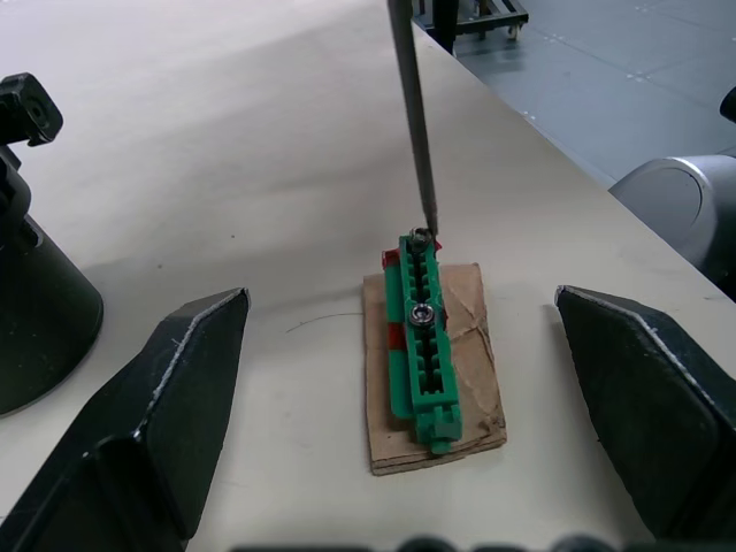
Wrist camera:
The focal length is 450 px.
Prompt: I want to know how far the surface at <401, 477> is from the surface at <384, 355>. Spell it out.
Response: Three centimetres.

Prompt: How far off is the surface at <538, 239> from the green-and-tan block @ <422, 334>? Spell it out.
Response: Five centimetres.

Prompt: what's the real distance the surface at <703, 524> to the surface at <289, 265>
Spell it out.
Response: Eleven centimetres.

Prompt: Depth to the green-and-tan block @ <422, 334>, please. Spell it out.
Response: Nine centimetres.

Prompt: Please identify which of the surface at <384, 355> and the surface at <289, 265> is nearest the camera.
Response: The surface at <384, 355>.

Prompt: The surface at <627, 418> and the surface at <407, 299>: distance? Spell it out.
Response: Four centimetres.

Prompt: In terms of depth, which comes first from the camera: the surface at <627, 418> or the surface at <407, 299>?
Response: The surface at <627, 418>.

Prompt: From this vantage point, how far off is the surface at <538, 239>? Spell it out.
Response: Twelve centimetres.

